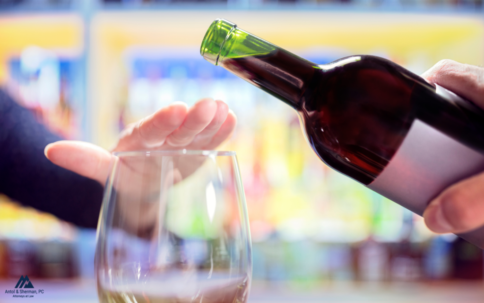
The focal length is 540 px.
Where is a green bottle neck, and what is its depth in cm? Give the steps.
Position in the image: (257, 62)
Endpoints: (206, 34), (306, 86)
Span in the image = sqrt((306 - 206)**2 + (86 - 34)**2) = 113 px
Actual span ~ 7.3 cm
Depth = focal length * actual span / span in the image = 540 * 7.3 / 113 = 34.9 cm
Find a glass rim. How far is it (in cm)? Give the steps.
Position in the image: (175, 153)
Endpoints: (111, 153), (235, 153)
Span in the image = 235 - 111 = 124 px
Actual span ~ 6.6 cm
Depth = focal length * actual span / span in the image = 540 * 6.6 / 124 = 28.7 cm
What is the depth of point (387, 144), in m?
0.315
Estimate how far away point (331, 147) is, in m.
0.349
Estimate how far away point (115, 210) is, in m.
0.292
